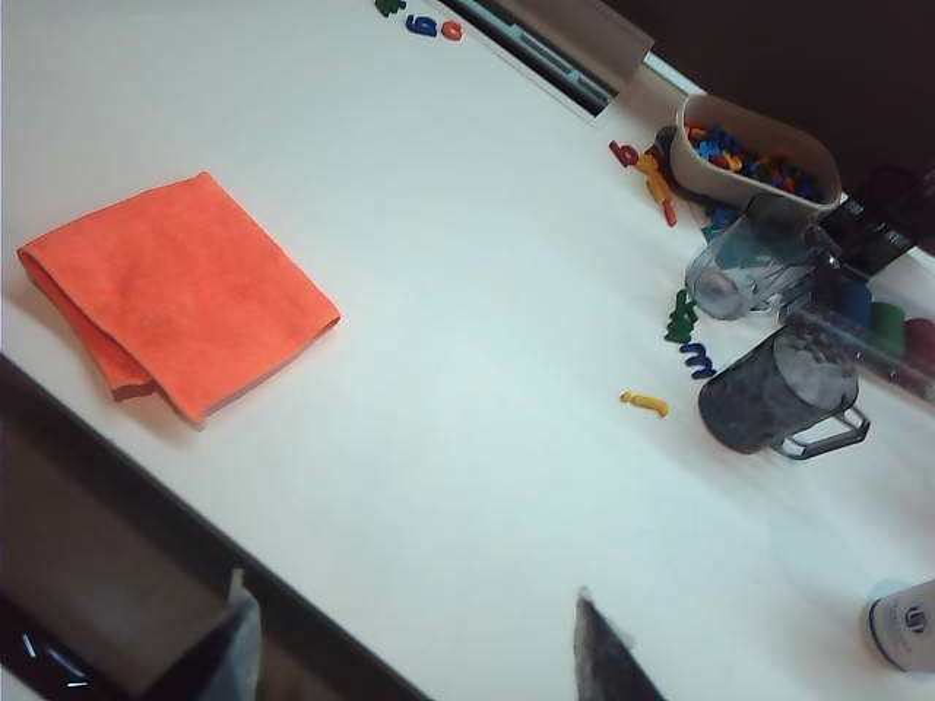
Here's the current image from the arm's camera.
Q1. Looking at this frame, how far are the fingertips from the orange cloth at [186, 303]?
A1. 40.8 centimetres

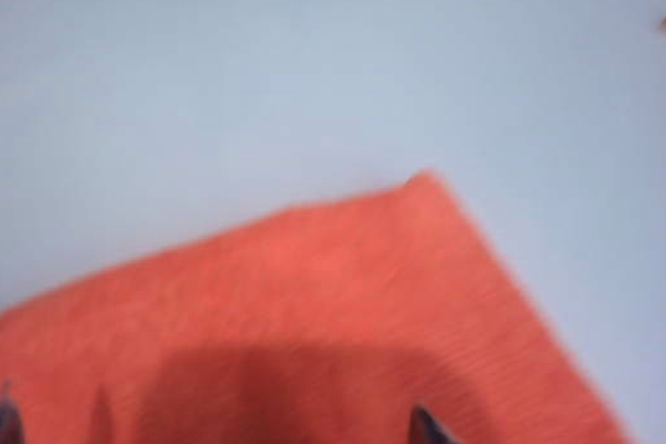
Q2. Looking at this frame, how far are the fingertips from the orange cloth at [255, 360]?
A2. 5.0 centimetres

